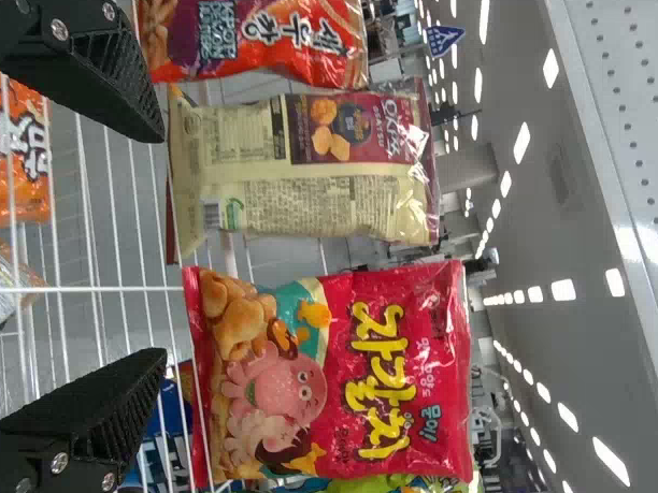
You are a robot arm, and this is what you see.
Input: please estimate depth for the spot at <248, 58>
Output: 36.4 centimetres
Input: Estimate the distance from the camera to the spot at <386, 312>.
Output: 34.0 centimetres
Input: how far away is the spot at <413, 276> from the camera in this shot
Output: 35.0 centimetres
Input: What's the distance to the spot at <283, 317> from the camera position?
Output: 33.0 centimetres
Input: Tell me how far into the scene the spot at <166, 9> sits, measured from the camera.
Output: 36.1 centimetres
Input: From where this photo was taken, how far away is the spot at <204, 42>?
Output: 35.9 centimetres
